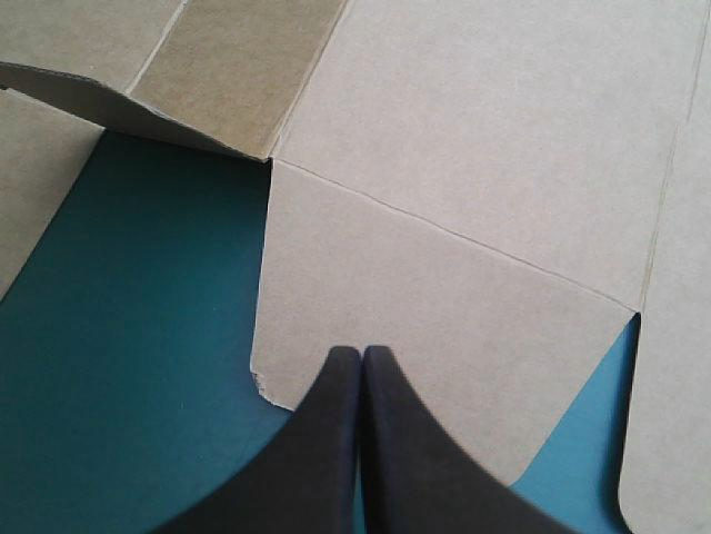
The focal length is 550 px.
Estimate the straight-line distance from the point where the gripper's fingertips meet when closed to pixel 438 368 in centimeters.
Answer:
13.6

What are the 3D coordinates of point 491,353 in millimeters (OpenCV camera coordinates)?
(63, 52, 254)

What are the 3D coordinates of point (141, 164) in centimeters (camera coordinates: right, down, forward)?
(-10.8, -3.9, 28.1)

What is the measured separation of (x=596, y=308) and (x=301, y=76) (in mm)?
192

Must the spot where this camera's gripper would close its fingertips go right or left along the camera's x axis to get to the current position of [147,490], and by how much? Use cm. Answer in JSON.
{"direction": "left", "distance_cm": 8.8}

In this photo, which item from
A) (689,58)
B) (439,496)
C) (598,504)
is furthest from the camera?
(689,58)

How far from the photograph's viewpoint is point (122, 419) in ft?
0.79

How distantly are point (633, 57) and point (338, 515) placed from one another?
325mm

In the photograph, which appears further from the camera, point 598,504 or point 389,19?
point 389,19

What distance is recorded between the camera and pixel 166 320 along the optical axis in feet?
0.83

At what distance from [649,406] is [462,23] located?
222 millimetres

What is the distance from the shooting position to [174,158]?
28.3 cm

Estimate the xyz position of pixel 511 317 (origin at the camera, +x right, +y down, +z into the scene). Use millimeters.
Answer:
(74, 36, 260)

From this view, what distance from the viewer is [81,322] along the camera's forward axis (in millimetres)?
253

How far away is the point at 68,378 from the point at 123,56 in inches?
6.74

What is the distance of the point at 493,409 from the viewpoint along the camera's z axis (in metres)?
0.24

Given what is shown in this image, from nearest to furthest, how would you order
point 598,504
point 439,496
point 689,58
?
point 439,496 → point 598,504 → point 689,58

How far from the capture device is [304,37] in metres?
0.31

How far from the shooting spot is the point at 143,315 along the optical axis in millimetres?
255

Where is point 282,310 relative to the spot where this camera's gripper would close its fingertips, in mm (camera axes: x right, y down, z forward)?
(-35, 1, 135)

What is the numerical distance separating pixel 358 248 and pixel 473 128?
0.09 meters

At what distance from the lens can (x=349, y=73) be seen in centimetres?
30.3

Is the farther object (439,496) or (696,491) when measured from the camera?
(696,491)

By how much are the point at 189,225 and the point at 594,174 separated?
0.683ft

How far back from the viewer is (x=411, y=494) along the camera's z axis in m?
0.07

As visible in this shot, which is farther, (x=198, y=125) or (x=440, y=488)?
(x=198, y=125)

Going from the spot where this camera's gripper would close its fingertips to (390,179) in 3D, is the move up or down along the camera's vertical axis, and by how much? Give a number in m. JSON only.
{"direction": "up", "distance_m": 0.064}
